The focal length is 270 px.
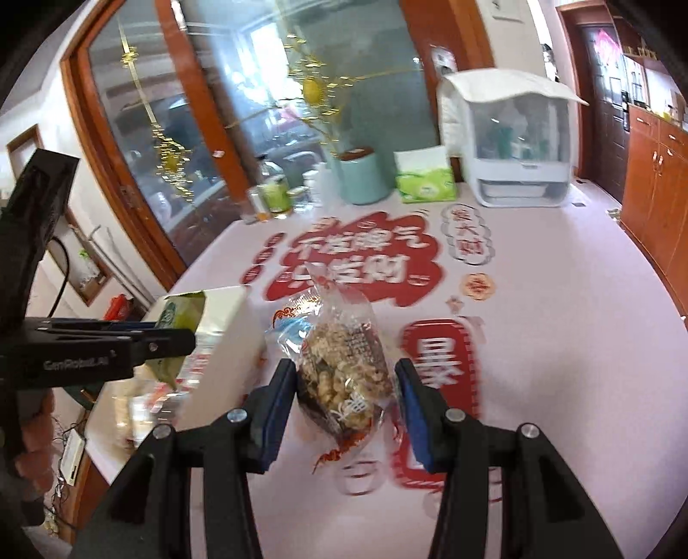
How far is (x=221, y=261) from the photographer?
2.128 ft

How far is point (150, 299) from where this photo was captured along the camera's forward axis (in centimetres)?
136.1

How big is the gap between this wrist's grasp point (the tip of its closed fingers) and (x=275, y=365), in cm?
24.7

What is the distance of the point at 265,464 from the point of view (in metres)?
0.07

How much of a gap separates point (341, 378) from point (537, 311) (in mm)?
314

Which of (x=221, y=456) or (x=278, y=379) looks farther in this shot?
(x=278, y=379)

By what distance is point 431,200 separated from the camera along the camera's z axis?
0.56 metres

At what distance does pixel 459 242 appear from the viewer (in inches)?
16.96

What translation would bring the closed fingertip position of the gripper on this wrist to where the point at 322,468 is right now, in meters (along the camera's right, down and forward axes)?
(-0.024, 0.140, 0.100)

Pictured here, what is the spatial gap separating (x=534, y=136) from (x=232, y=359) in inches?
25.73

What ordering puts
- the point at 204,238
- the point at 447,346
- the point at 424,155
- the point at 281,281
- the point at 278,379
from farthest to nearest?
the point at 204,238 → the point at 424,155 → the point at 281,281 → the point at 447,346 → the point at 278,379

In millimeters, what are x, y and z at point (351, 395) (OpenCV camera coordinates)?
(2, 39, 97)

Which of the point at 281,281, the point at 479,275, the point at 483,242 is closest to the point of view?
the point at 479,275

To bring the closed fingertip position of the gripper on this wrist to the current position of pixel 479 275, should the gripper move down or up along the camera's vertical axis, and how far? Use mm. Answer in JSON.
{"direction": "up", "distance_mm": 68}

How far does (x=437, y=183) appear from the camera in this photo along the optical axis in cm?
52.5

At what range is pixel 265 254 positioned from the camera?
59.4 cm

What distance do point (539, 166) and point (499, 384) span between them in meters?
0.43

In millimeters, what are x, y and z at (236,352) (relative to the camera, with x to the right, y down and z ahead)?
(-140, 73, 315)

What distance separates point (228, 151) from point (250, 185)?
143mm

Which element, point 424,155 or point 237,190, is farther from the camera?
point 237,190

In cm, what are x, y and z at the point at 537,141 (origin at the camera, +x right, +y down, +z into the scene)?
(38.3, -30.8, 35.1)

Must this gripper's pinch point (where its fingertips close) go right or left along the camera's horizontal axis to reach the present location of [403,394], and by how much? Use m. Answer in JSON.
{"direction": "right", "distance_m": 0.022}

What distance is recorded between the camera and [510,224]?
42.9 cm

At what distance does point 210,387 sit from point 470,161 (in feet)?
1.92

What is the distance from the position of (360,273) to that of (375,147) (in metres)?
0.42

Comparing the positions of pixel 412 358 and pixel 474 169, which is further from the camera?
pixel 474 169

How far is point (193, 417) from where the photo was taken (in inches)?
8.96
